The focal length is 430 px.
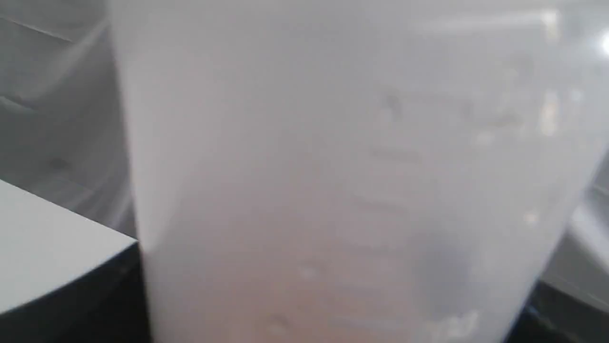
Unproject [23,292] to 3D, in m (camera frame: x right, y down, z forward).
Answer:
(-0.309, 0.157, 0.470)

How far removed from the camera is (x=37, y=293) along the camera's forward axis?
0.475 metres

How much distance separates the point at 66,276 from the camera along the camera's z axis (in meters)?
0.510

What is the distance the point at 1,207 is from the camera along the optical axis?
580 millimetres

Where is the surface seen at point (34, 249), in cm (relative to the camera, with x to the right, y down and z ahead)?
(-33.5, 12.5, 53.1)

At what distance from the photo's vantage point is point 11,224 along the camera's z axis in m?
0.558

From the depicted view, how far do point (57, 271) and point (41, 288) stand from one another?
0.097 ft

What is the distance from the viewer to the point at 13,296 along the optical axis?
461mm

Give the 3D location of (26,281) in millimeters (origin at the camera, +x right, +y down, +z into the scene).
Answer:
(-314, 150, 484)

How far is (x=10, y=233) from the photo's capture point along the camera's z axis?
0.541m

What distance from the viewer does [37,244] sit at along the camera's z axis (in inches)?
21.29

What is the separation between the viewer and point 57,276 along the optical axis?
505 millimetres

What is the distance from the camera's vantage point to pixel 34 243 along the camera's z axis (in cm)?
53.9
